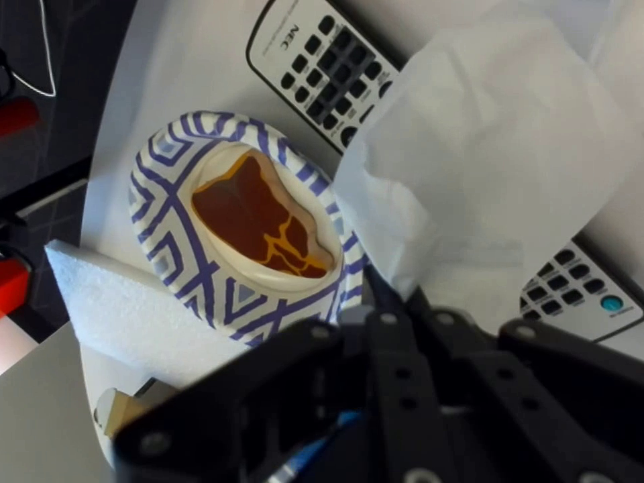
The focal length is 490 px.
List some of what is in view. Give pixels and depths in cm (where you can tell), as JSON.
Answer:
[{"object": "grey remote control", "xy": [326, 74], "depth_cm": 21.0}, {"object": "patterned paper plate", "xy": [178, 255], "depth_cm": 30.5}, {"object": "white napkin", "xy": [487, 148]}]

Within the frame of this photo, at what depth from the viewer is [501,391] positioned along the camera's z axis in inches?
3.70

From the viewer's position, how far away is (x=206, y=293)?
1.014ft

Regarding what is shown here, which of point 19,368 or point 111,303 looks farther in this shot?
point 19,368

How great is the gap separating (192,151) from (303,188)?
6.8cm

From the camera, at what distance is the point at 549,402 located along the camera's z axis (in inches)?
3.61

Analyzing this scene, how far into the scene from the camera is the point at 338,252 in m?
0.265

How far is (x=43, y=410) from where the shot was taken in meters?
1.429

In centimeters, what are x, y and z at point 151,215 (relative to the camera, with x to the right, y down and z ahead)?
(-10.1, -1.6, 28.7)

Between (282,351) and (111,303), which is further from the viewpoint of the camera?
(111,303)

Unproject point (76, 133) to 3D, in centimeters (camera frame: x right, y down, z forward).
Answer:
(-76.7, -33.7, 150.3)

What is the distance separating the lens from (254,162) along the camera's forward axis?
0.258m

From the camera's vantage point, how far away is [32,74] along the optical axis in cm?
141.9

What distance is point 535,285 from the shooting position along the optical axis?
22.6 centimetres

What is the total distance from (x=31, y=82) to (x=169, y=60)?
1.463 metres

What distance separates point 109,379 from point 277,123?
1.142 ft

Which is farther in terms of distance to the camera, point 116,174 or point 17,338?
point 17,338

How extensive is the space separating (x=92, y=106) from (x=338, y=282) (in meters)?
1.397
